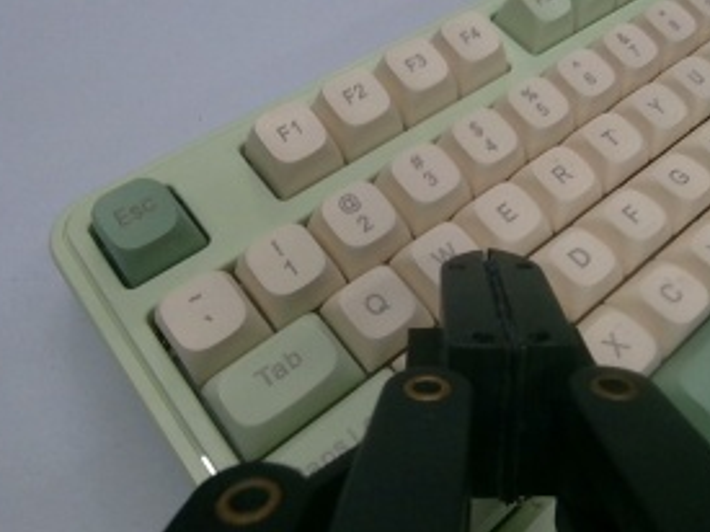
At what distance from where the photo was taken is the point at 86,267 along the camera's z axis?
0.128 metres

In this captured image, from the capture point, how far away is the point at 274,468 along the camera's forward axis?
0.064 meters

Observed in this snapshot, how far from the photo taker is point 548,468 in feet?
0.247

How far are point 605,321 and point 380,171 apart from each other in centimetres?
6.3

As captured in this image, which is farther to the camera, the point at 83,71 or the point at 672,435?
the point at 83,71

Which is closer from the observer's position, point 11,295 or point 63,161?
point 11,295

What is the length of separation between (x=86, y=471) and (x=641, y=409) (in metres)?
0.123

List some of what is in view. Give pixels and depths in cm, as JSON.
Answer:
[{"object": "keys", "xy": [654, 151], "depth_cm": 13.9}]

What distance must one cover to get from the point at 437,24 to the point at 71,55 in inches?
5.19

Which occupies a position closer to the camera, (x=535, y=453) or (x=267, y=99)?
(x=535, y=453)

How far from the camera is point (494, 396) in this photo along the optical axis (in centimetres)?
7.5

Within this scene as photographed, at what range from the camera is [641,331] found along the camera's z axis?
11.1 cm

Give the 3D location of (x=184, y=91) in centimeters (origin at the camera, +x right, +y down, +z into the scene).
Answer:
(-5.7, -5.9, 19.8)

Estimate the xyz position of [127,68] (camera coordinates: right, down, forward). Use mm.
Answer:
(-78, -69, 205)

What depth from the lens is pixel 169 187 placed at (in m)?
0.138

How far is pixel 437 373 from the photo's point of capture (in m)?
0.071

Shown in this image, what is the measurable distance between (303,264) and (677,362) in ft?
0.267

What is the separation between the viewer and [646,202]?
0.415 feet
